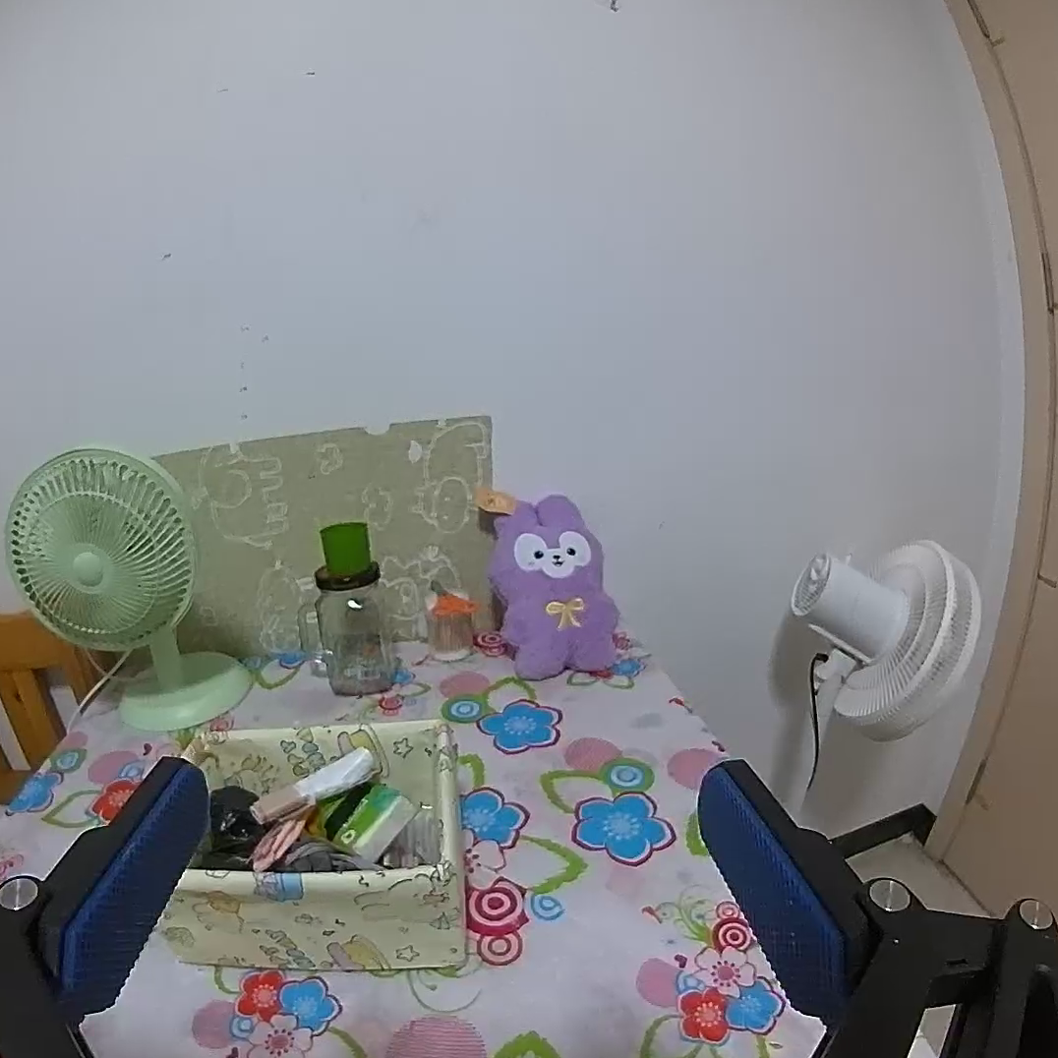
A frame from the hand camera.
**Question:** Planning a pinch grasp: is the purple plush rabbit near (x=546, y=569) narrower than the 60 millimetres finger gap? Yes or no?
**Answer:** No.

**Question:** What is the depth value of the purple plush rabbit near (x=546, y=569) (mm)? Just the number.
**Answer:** 692

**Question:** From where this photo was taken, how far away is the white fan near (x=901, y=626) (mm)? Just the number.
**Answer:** 654

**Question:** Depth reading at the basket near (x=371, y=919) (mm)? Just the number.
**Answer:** 307

